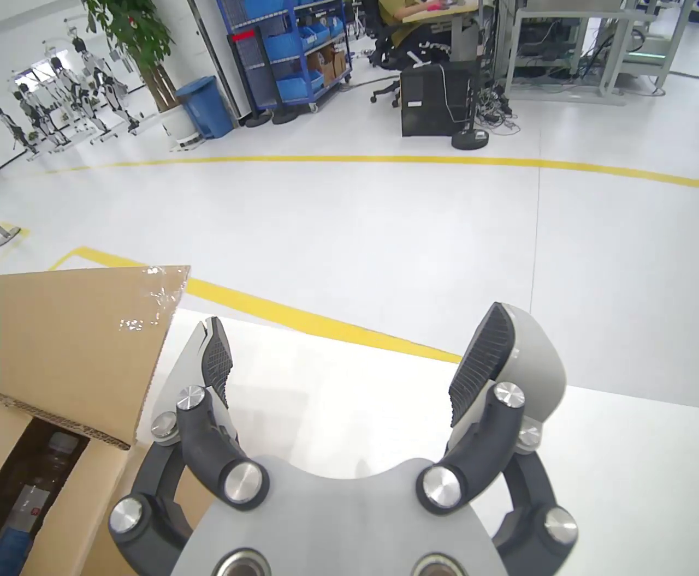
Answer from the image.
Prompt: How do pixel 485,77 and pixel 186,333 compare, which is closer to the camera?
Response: Of the two, pixel 485,77 and pixel 186,333, the one nearest the camera is pixel 186,333.

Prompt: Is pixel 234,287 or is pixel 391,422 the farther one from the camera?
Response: Of pixel 234,287 and pixel 391,422, the one with the larger depth is pixel 234,287.

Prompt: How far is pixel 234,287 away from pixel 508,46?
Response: Taking depth into account, pixel 234,287 and pixel 508,46 are 2.9 m apart.

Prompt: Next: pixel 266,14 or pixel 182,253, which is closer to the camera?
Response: In the comparison between pixel 266,14 and pixel 182,253, the closer to the camera is pixel 182,253.

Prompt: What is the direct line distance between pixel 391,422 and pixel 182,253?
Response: distance from pixel 391,422 to pixel 182,253 is roughly 1.7 m

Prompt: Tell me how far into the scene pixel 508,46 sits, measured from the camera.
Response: Along the camera's viewing axis, pixel 508,46 is 2.0 m out.

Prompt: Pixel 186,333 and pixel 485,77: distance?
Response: The direct distance between pixel 186,333 and pixel 485,77 works out to 2.9 m.

